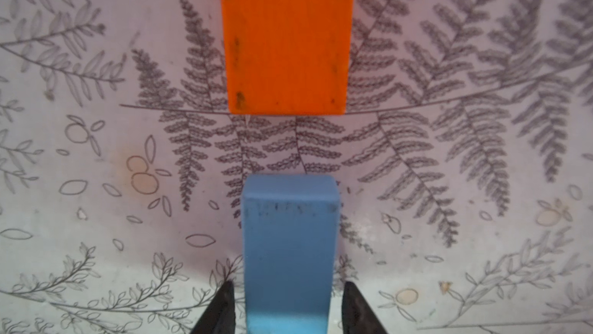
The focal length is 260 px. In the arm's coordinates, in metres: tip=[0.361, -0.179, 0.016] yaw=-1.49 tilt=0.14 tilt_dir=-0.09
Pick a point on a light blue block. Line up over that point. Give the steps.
Light blue block: at (290, 245)
Going straight down, the gripper lands at: (290, 291)
Error right in the picture ≈ -0.001 m
Error up in the picture ≈ 0.029 m
Picture right, in the arm's axes = (cos(yaw), sin(yaw)) = (cos(-1.49), sin(-1.49)) = (0.081, -0.997)
Picture up, in the arm's axes = (-sin(yaw), cos(yaw)) = (0.997, 0.081)
Move = error right * picture right + error up * picture up = -0.001 * (0.081, -0.997) + 0.029 * (0.997, 0.081) = (0.029, 0.003) m
Goal = tip + move = (0.361, -0.179) + (0.029, 0.003) = (0.390, -0.176) m
Length of the move = sqrt(0.029^2 + 0.003^2) = 0.029 m
Lined up before moving (within 0.02 m)? 0.029 >= 0.02, so no
